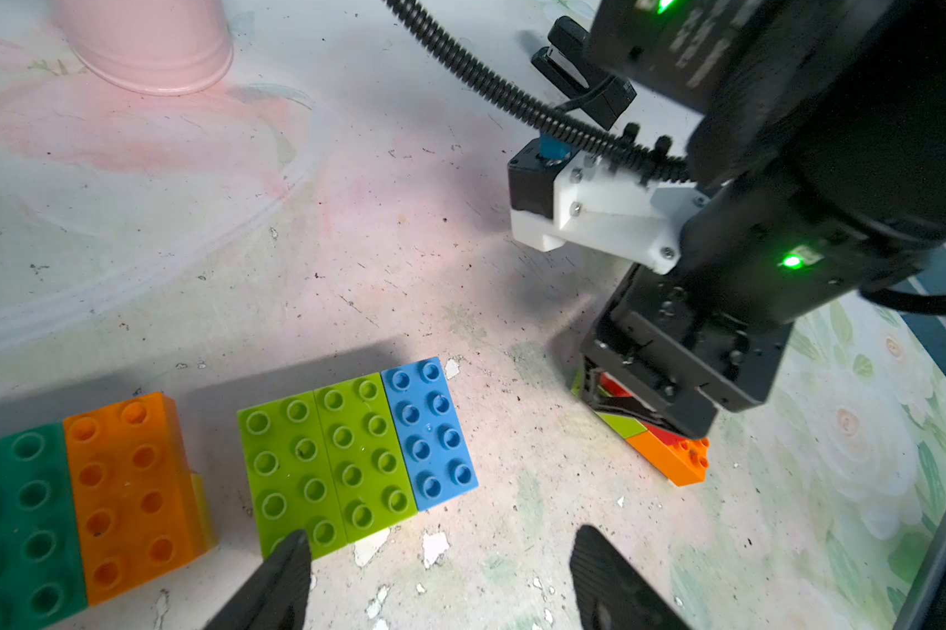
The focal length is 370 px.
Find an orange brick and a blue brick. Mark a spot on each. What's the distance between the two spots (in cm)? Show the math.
Orange brick: at (142, 531), depth ≈ 13.6 cm
Blue brick: at (441, 471), depth ≈ 17.6 cm
Difference across the image ≈ 11.0 cm
Depth difference = 17.6 − 13.6 = 4.0 cm
Straight-line distance = √(difference across the image² + depth difference²) = √(11.0² + 4.0²) = 11.7 cm
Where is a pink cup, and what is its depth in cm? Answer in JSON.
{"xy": [142, 17], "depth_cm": 20.3}
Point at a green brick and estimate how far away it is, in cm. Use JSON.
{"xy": [290, 479], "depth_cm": 15.6}
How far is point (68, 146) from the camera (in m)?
0.212
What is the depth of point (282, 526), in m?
0.150
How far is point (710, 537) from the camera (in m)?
0.253
